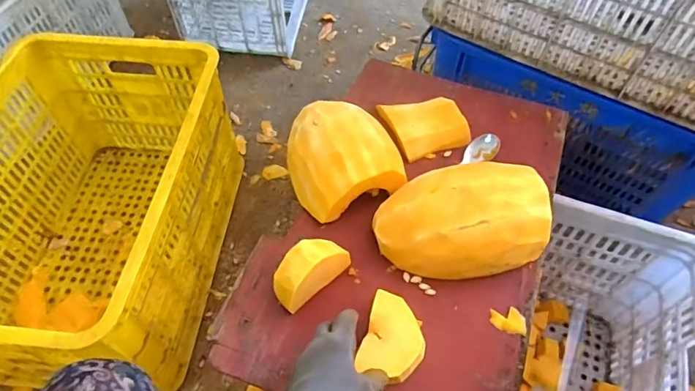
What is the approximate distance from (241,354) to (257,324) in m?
0.036

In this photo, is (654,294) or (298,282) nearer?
(298,282)

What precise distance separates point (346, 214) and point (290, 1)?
894 millimetres

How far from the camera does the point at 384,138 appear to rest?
0.607 meters

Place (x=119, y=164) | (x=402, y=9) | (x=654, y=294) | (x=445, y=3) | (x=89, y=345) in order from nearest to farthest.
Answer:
(x=89, y=345), (x=654, y=294), (x=445, y=3), (x=119, y=164), (x=402, y=9)

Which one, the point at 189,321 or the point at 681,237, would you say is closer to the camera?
the point at 681,237

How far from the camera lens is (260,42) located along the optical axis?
114.4 centimetres

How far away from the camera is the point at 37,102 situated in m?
0.795

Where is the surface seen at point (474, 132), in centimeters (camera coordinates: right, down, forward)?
(19.2, -9.6, 69.8)

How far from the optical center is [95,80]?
834mm

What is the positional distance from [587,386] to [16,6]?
3.971ft

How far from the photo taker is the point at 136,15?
122.9cm

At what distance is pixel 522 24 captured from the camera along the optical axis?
0.728 m

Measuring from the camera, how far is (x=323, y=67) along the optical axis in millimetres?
1163

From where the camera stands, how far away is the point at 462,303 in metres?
0.537

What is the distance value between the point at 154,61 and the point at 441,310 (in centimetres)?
61.8

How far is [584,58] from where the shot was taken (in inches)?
28.02

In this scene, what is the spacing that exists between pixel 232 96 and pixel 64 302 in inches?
21.96

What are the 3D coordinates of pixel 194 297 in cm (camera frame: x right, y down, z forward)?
(-25.9, 17.3, 78.2)

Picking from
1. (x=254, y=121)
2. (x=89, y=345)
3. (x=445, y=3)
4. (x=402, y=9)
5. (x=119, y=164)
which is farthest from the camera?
(x=402, y=9)

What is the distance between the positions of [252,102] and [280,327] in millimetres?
690

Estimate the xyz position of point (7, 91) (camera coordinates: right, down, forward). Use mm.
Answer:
(-530, -162, 719)

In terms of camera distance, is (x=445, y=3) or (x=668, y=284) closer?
(x=668, y=284)
